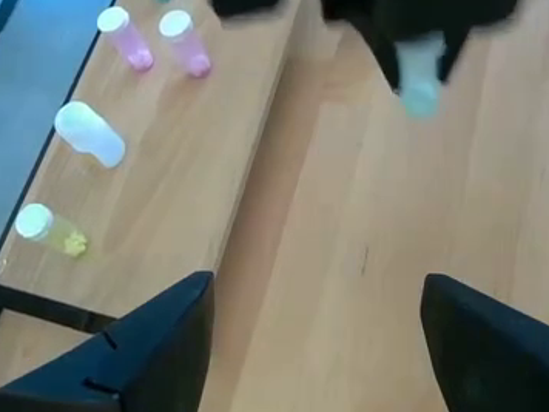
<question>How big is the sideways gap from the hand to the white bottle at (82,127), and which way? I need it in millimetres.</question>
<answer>Roughly 163 millimetres left.</answer>
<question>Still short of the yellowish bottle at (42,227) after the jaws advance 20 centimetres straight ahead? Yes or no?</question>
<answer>yes</answer>
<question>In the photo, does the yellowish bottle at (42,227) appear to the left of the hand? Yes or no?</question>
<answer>yes</answer>
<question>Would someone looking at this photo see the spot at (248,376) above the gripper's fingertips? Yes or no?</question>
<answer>No.</answer>
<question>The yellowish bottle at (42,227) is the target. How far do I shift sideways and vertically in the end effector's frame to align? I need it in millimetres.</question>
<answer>It's 181 millimetres left and 78 millimetres down.</answer>
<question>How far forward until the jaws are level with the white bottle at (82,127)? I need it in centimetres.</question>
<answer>29.7 centimetres.</answer>
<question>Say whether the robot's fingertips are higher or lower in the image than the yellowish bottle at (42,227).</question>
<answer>In the image, the robot's fingertips appear lower than the yellowish bottle at (42,227).</answer>
